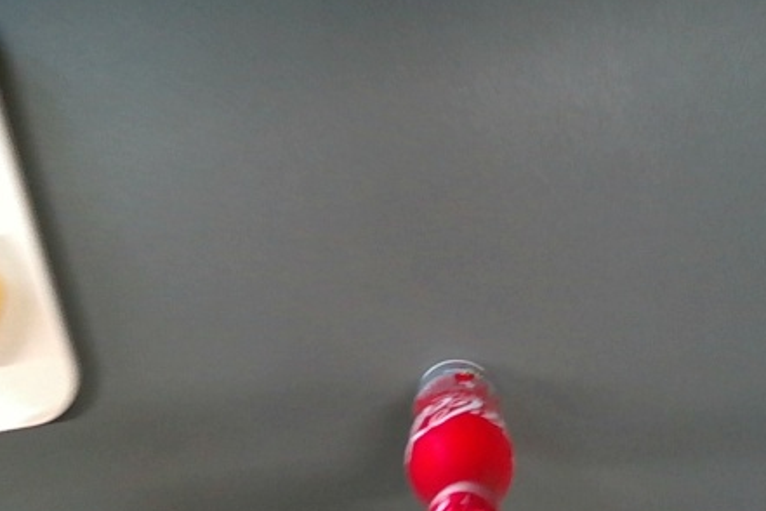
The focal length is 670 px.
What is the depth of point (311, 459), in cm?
42.4
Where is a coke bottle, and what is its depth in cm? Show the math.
Position in the image: (461, 451)
Endpoints: (407, 466), (511, 466)
Size in the image = 511 - 407 = 104 px
Real size ≈ 4.6 cm
Depth = focal length · real size / size in the image = 670 · 4.6 / 104 = 29.6 cm
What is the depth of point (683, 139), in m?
0.384
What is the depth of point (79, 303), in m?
0.406
